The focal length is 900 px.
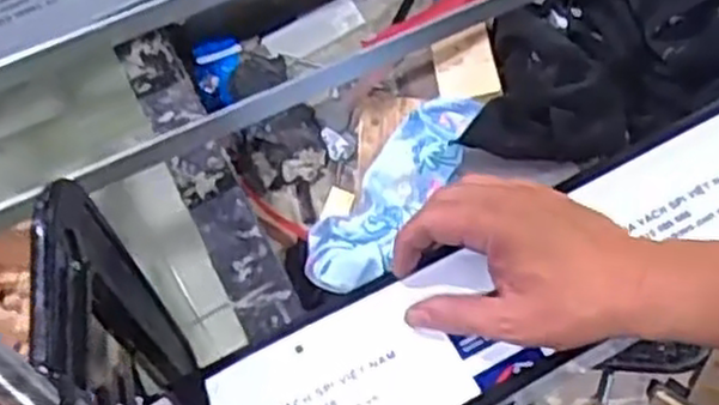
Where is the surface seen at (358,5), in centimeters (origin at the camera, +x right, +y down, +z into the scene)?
(-0.1, -18.5, 83.9)

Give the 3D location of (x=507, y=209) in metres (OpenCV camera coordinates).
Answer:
(0.083, 0.004, 0.501)

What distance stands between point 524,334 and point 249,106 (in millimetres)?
273

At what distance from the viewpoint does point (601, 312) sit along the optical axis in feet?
1.554

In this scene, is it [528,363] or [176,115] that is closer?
[528,363]

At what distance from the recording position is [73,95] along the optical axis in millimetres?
1739

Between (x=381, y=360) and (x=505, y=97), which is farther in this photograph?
(x=505, y=97)

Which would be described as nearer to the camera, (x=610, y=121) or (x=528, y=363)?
(x=528, y=363)

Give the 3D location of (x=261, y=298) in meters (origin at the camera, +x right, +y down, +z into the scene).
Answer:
(-0.066, 0.065, 0.607)

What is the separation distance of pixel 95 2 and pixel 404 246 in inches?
13.63

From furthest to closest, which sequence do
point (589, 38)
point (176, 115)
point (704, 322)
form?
point (589, 38) > point (176, 115) > point (704, 322)

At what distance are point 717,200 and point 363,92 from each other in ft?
1.083

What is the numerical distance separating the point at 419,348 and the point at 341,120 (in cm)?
28.9

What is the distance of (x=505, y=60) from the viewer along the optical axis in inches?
29.64

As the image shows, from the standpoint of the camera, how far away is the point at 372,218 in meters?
0.678

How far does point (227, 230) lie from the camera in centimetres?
63.5

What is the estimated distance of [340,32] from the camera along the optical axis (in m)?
0.823

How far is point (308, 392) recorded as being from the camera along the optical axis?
1.704ft

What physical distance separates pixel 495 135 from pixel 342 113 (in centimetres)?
14.1

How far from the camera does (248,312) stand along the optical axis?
602 mm

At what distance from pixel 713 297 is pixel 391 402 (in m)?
0.185

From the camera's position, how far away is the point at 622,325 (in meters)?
0.473

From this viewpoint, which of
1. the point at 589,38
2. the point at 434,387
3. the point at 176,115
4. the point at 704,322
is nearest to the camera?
the point at 704,322
